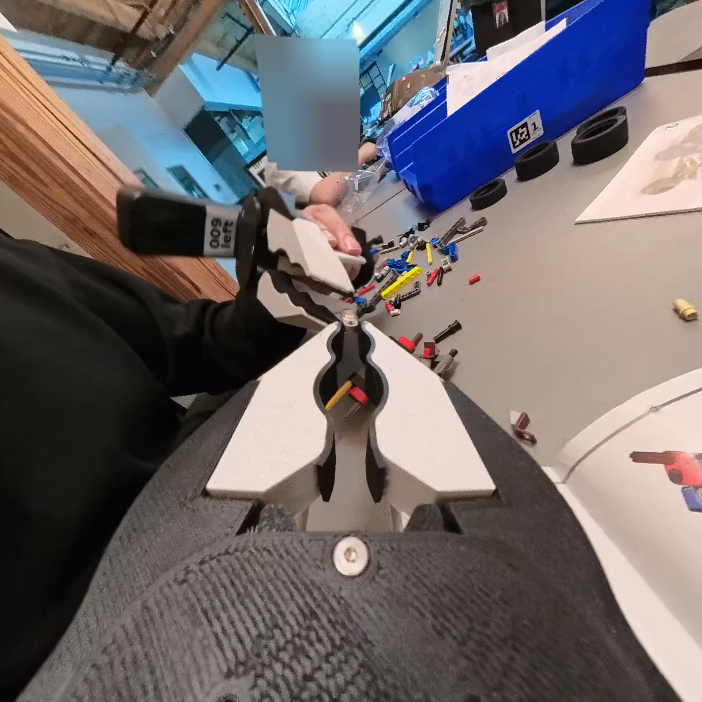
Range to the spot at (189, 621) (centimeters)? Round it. 4
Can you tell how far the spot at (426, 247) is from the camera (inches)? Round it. 15
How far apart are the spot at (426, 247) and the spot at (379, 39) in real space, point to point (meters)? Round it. 6.28
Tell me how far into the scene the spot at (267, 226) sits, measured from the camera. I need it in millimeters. 211
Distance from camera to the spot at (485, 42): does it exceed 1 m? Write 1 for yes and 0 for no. 1
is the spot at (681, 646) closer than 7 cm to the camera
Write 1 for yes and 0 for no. 0
